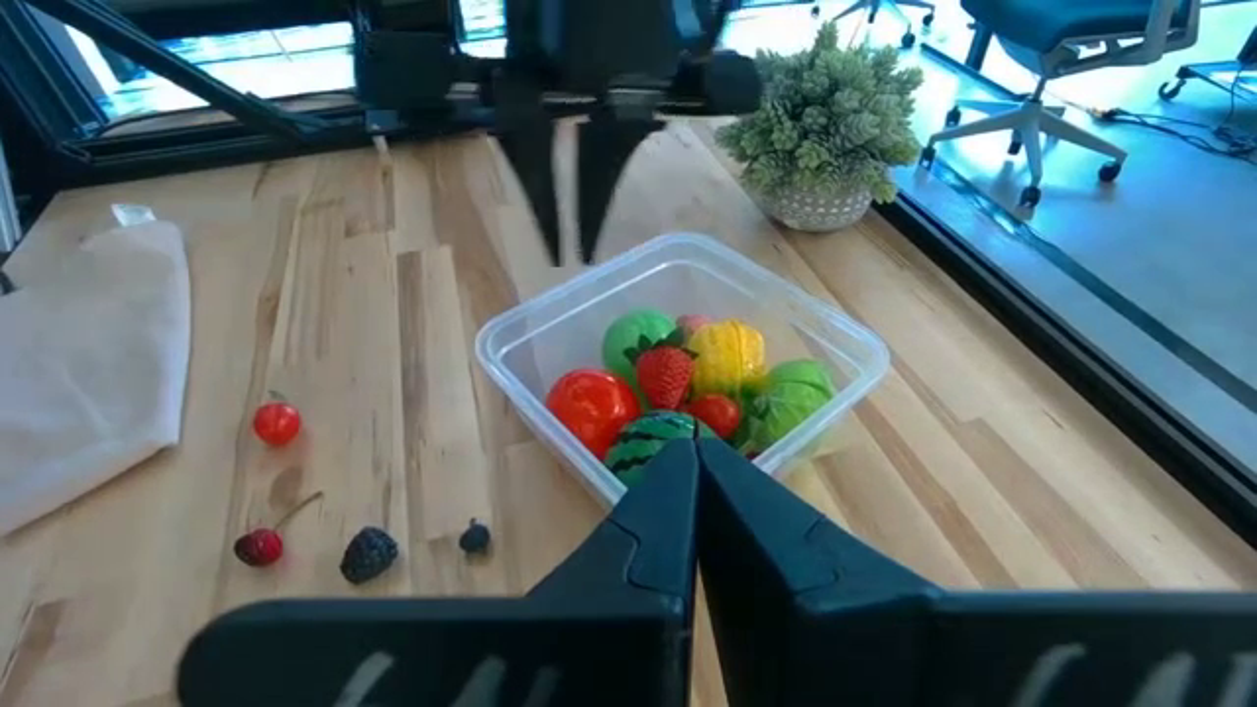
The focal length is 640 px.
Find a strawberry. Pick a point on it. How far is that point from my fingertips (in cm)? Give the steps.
Where the fingertips would meet: at (698, 466), depth ≈ 10.9 cm
Strawberry: at (660, 360), depth ≈ 36.1 cm
Forward = object depth − fingertip depth = 36.1 − 10.9 = 25.2 cm
Right of the fingertips ≈ 0.3 cm
Down from the fingertips ≈ -1.7 cm
Total distance = √(forward² + right² + down²) = √(25.2² + 0.3² + (-1.7)²) = 25.3 cm
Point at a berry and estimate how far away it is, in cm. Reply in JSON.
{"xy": [368, 558], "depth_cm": 31.4}
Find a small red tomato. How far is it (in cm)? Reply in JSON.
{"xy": [592, 401], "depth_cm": 33.7}
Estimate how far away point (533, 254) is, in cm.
52.4
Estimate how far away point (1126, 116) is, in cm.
291.4
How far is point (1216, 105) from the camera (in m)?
2.945
